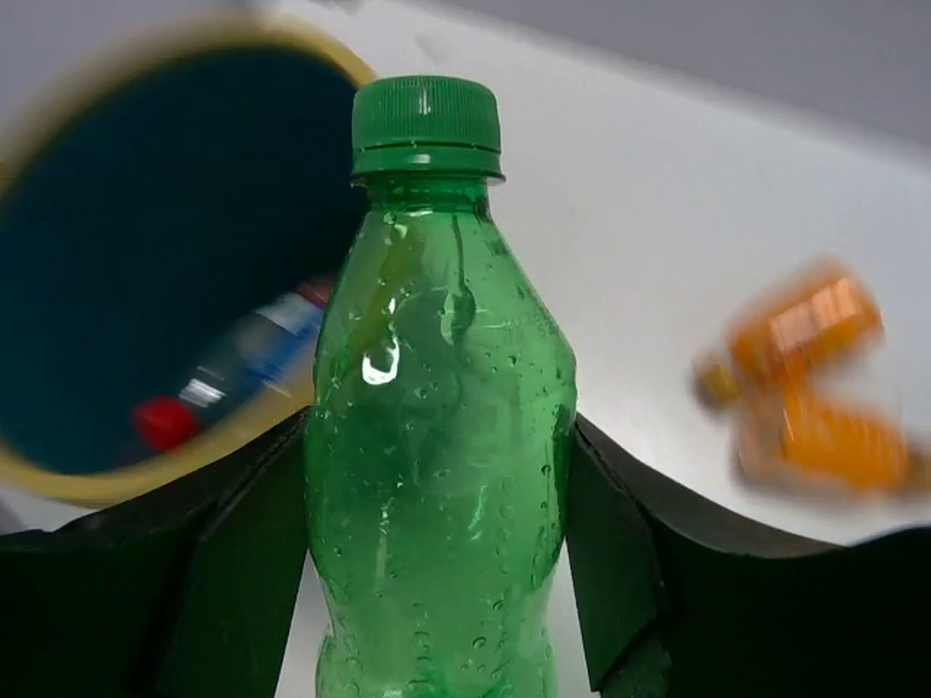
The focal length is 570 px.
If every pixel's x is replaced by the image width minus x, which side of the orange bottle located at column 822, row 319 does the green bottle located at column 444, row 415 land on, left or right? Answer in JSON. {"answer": "right"}
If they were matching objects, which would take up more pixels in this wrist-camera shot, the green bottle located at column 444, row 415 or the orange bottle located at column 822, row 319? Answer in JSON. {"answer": "the green bottle"}
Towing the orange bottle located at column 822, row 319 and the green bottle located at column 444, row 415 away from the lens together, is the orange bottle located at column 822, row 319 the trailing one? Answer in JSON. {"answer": "no"}
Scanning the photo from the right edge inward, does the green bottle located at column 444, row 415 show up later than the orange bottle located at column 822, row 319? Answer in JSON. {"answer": "yes"}
